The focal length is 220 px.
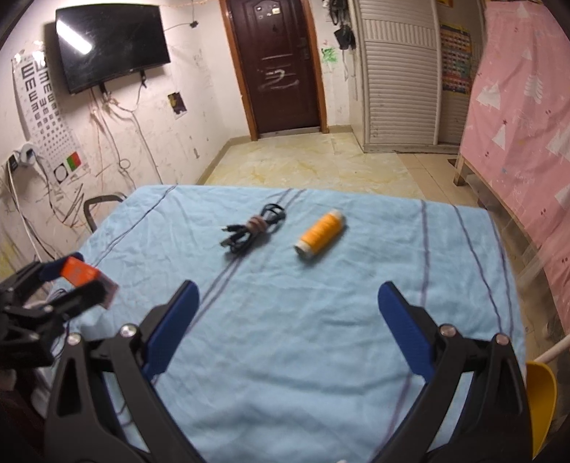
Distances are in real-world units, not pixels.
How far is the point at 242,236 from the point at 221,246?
0.027 metres

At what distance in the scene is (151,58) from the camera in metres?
0.950

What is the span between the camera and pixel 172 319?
8.0 centimetres

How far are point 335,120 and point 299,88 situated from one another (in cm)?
55.2

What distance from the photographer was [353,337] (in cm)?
13.9

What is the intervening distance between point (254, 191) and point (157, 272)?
155 millimetres

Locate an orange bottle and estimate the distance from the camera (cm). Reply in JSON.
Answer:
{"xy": [321, 234], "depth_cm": 19.8}

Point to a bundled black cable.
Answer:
[253,233]

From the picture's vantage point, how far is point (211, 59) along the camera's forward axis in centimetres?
179.8

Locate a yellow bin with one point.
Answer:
(541, 399)

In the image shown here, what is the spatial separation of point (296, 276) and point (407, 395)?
12.9cm

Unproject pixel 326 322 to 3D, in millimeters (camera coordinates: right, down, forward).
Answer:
(30, 65, 151)

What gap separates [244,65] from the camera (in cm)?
190.5

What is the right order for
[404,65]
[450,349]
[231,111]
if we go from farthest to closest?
[231,111] > [404,65] > [450,349]

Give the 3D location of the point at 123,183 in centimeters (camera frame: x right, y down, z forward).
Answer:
(-90.7, -25.7, 100.2)

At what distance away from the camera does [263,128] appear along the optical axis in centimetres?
243.8

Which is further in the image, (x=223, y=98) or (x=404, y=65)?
(x=223, y=98)

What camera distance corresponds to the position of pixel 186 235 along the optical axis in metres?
0.246

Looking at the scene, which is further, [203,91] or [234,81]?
[234,81]

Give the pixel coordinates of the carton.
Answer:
[80,273]

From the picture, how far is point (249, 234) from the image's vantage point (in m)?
0.217
